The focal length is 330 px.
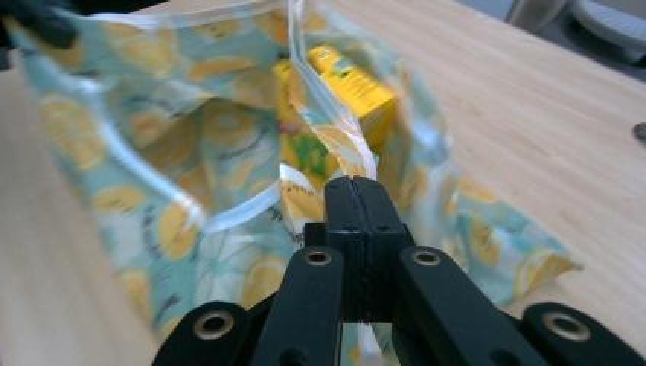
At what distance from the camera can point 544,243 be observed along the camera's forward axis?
208 mm

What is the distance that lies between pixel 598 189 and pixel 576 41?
162.9 centimetres

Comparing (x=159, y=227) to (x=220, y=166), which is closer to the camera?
(x=159, y=227)

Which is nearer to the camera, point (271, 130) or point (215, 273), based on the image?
point (215, 273)

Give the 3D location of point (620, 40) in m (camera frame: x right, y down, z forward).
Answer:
(1.217, -0.583, 1.339)

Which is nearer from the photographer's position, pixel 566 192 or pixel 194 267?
pixel 194 267

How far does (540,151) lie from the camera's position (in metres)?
0.299

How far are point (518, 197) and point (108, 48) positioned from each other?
1.033ft

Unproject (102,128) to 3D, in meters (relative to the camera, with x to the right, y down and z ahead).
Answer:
(-0.134, -0.034, 0.201)

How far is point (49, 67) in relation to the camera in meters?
0.189

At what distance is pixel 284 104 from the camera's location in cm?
20.5

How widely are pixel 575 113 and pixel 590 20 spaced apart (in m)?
1.509

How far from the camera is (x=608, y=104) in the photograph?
13.40 inches

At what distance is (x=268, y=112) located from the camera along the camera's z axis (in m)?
0.281

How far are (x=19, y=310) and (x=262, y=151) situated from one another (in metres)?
0.193

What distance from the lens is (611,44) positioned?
1.424 meters

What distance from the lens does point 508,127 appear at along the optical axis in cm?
31.7
